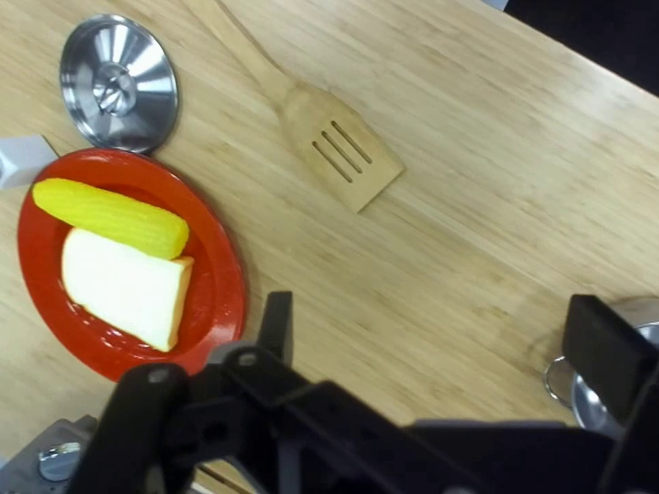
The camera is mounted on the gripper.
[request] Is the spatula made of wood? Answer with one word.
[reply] Yes
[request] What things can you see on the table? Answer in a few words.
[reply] Red plate, toy corn, bread slice, wooden spatula, metal lid, metal pot
[request] What's the camera depth reading for the surface at x=616, y=456? I need it in cm. Just the number.
[reply] 7.6
[request] How far is the plate located at x=212, y=296 from where the picture was taken? I need it in cm. Just the number.
[reply] 49.7
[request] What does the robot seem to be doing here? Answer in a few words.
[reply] Handling toy food and kitchenware
[request] The surface at x=139, y=436 is how far from the camera? I need it in cm. Just the number.
[reply] 8.9
[request] Of the pot located at x=657, y=313 and the surface at x=482, y=315, which lies nearer to the camera?
[reply] pot located at x=657, y=313
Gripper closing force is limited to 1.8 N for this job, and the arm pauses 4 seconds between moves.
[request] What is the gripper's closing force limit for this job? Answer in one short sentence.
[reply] The gripper's closing force is limited to 1.8 N.
